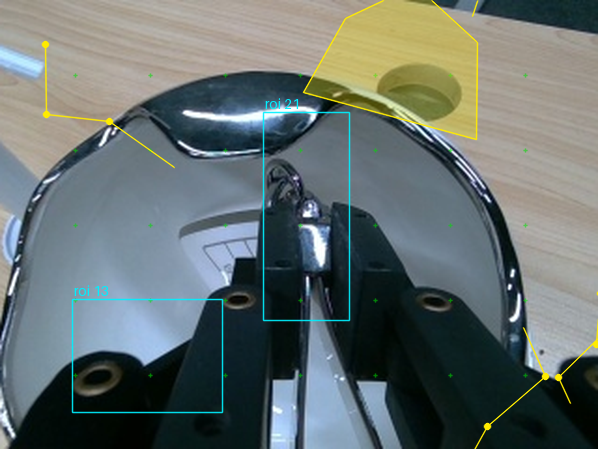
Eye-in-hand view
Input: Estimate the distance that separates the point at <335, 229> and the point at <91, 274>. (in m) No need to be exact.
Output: 0.08
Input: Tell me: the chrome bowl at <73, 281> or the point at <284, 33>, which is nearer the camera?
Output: chrome bowl at <73, 281>
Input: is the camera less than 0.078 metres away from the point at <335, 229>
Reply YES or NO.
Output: NO.
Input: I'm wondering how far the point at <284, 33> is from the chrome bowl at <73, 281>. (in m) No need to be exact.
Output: 0.24
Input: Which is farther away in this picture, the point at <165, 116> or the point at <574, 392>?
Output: point at <165, 116>
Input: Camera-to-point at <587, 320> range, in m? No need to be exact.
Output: 0.18
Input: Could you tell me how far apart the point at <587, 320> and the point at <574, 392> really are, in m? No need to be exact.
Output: 0.15
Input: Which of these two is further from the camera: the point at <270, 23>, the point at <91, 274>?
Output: point at <270, 23>
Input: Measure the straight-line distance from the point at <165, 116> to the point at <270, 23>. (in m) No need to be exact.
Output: 0.24
